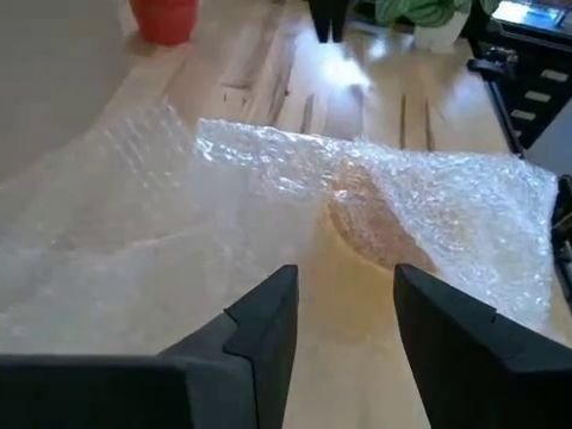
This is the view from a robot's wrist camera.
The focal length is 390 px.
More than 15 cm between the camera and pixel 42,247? yes
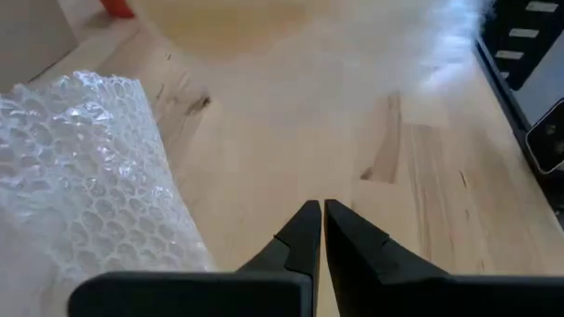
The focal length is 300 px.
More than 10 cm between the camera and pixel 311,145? yes
